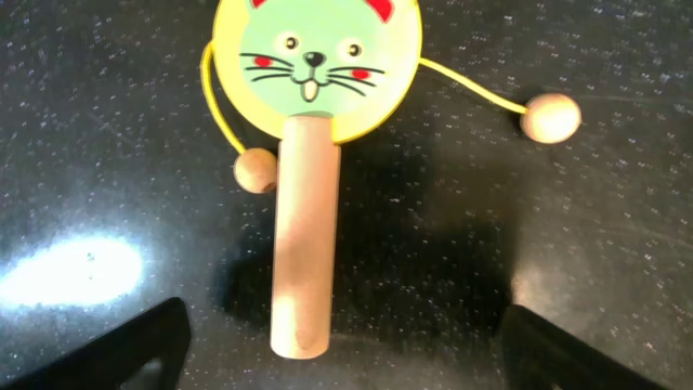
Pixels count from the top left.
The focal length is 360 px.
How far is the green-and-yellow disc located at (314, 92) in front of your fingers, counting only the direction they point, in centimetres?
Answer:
Close to 1.3 cm.
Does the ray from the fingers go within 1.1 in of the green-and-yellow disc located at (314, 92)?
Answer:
no
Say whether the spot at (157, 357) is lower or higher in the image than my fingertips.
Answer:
The spot at (157, 357) is lower in the image.
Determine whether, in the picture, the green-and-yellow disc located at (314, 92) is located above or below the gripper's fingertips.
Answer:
In the picture, the green-and-yellow disc located at (314, 92) is above the gripper's fingertips.
